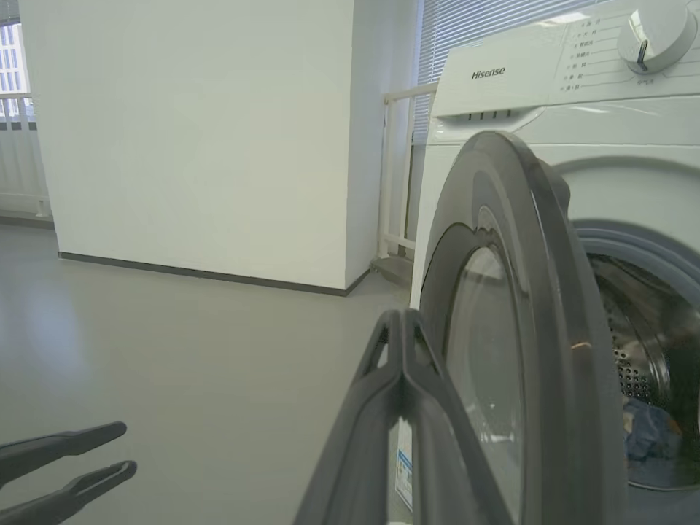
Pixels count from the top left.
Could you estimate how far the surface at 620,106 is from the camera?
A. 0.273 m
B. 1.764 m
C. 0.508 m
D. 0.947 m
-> A.
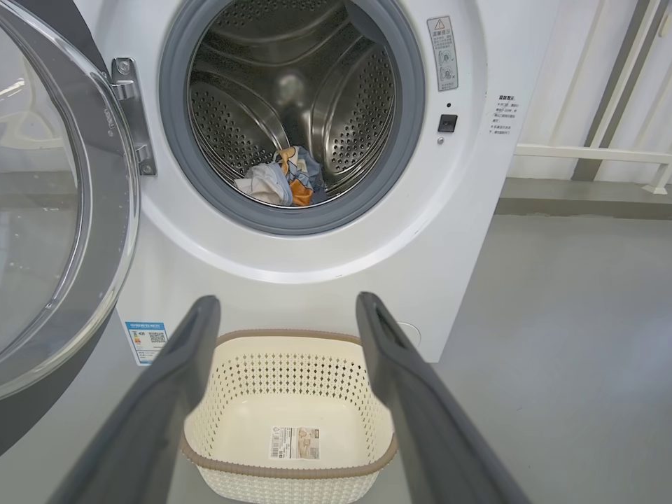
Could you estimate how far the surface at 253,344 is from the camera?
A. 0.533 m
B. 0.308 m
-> A.
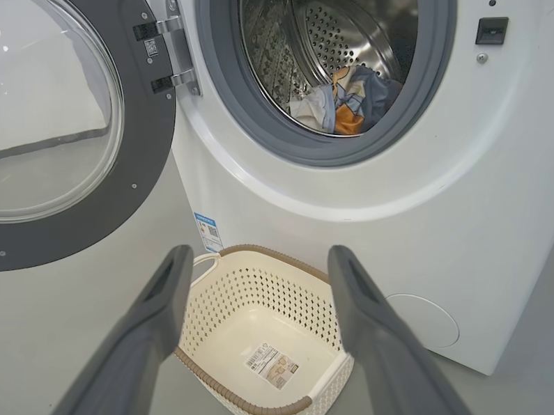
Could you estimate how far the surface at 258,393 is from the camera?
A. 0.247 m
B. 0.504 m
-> B.
